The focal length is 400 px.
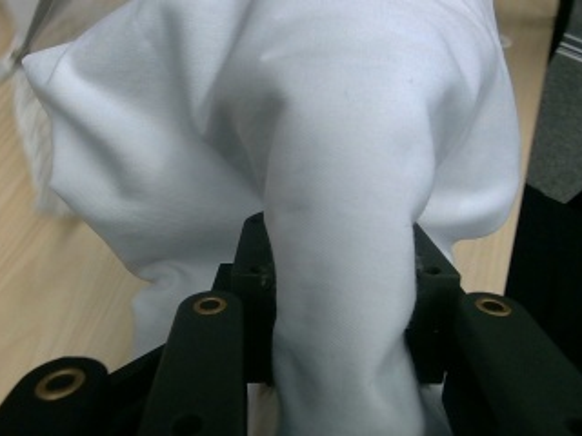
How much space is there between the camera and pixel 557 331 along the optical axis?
323 mm

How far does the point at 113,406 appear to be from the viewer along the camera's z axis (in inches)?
2.38

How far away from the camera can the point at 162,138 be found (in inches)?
3.88

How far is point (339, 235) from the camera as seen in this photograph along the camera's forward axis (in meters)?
0.067

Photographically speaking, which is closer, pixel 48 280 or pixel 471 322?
pixel 471 322

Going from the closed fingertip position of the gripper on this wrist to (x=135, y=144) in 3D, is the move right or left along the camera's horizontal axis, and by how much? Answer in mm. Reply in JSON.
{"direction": "left", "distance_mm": 49}

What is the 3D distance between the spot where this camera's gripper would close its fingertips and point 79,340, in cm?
16.3

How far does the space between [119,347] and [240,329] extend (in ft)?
0.563

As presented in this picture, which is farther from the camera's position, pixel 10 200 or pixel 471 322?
pixel 10 200

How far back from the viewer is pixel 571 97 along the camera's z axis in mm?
1112

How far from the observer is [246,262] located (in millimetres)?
80

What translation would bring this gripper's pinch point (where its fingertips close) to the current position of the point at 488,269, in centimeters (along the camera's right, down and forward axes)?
(11.0, 2.4, 12.6)

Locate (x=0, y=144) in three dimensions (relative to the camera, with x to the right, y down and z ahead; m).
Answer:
(-0.175, -0.044, 0.237)

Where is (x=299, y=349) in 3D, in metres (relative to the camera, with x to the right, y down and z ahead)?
(0.001, 0.024, 0.072)

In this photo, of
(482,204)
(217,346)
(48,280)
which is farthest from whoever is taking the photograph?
(48,280)

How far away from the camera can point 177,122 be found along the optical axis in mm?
98

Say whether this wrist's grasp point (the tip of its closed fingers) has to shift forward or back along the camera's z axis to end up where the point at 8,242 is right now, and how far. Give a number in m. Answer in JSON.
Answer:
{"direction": "forward", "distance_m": 0.105}

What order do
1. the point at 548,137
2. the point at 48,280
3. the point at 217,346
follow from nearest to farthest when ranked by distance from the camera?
the point at 217,346, the point at 48,280, the point at 548,137

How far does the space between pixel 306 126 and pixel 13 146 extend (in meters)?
0.239

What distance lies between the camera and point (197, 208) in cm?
11.0

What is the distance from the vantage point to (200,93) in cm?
9.4

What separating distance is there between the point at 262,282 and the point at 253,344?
13mm

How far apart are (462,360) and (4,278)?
23.6 centimetres

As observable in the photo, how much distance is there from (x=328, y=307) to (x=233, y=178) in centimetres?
5.2

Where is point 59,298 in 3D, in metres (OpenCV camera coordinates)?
(-0.125, 0.044, 0.212)

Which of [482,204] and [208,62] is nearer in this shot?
[208,62]
